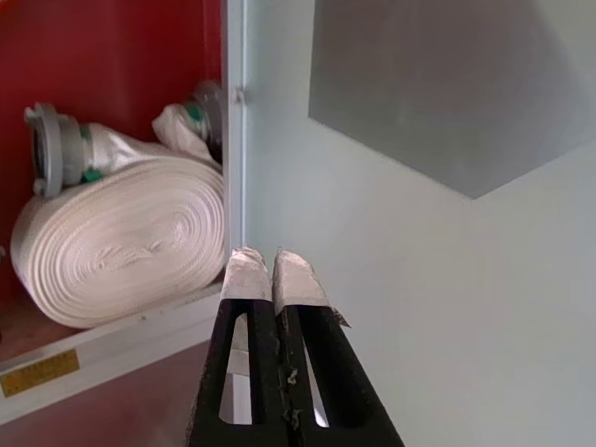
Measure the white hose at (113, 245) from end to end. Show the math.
True size ≈ 26.5 cm
Opposite edges: (20, 278), (222, 207)
Apparent size = √((222 - 20)² + (278 - 207)²) = 214 px
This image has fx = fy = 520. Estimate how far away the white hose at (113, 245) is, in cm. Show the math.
Distance = focal length · true size / apparent size = 520 · 26.5 / 214 = 64.4 cm
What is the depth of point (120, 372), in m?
0.685
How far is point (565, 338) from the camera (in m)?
0.281
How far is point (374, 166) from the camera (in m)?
0.396
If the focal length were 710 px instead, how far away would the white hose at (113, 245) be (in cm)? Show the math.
Distance = focal length · true size / apparent size = 710 · 26.5 / 214 = 87.9 cm
